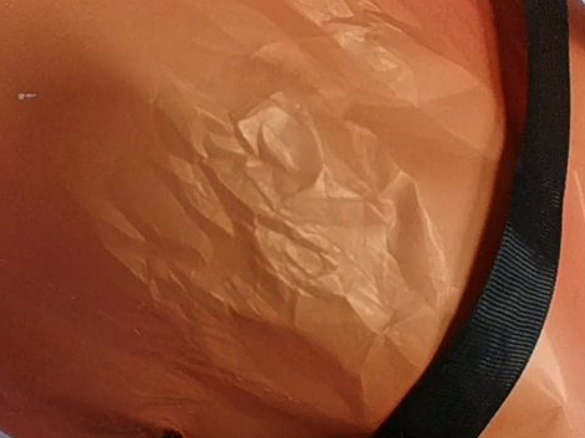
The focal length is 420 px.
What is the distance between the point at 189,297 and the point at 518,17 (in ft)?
0.385

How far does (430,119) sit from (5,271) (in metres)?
0.108

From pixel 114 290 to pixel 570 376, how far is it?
125 mm

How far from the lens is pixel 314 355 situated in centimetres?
8.9

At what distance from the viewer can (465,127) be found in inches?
3.82

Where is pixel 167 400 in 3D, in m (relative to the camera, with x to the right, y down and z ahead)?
(-0.030, 0.043, 0.091)

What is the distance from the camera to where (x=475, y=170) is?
0.096 m

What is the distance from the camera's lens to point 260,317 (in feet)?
0.290

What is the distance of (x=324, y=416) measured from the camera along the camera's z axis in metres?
0.092

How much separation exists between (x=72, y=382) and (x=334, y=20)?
0.107 m

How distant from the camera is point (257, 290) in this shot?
0.087 metres

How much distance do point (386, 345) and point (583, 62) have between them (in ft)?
0.358

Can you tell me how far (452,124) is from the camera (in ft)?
0.317

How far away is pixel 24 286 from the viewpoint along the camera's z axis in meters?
0.085

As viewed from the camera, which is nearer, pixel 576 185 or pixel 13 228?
pixel 13 228

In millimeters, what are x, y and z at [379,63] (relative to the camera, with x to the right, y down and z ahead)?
(21, -37, 96)

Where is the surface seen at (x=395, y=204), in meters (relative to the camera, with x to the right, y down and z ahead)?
(0.023, -0.003, 0.092)

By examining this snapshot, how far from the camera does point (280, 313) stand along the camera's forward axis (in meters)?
0.088

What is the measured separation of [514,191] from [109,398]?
0.371ft
